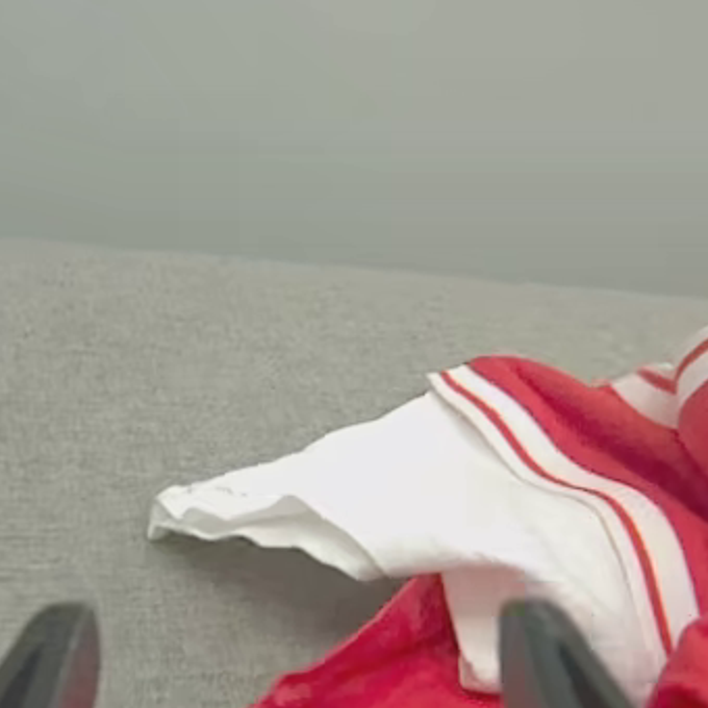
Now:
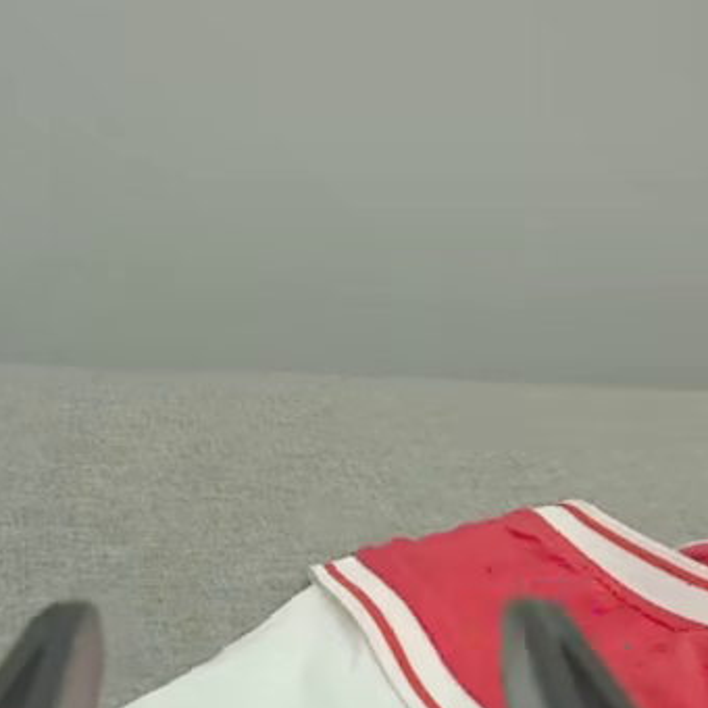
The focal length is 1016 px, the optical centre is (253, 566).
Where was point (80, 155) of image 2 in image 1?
out of view
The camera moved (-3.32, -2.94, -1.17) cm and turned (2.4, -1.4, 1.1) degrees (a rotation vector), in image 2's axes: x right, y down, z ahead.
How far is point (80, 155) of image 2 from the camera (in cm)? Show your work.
Same point in image 1: out of view, so can't triangulate
Depth by eye ≈ 55.8 cm
